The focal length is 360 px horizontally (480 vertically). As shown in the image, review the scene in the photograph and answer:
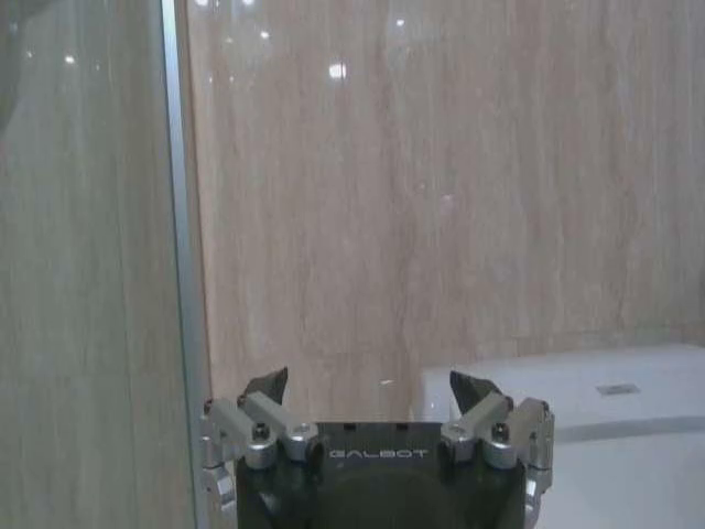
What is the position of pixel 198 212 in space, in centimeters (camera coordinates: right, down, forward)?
(-28.7, -8.5, 65.2)

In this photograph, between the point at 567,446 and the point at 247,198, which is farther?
the point at 247,198

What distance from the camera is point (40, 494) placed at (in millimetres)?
644

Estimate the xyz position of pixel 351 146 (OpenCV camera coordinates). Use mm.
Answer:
(-6, -175, 647)

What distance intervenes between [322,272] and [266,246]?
11.0 centimetres

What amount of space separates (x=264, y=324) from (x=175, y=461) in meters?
0.223

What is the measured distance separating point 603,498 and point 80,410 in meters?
0.800

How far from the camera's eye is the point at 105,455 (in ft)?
2.077

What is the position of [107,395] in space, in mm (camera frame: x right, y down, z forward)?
(-438, 160, 627)

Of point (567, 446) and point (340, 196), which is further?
point (340, 196)

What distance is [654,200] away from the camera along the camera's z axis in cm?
61.6

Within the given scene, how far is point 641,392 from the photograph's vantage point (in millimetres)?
397

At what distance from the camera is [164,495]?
59.3 cm

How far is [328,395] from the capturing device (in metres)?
0.636

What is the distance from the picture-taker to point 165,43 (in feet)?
1.994

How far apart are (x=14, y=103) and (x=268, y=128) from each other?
0.450 meters

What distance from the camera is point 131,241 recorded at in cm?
61.1

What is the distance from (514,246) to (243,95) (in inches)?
21.19

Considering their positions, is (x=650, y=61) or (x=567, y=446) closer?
(x=567, y=446)

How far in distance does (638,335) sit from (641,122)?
281 mm

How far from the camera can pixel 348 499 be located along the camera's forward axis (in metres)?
0.110
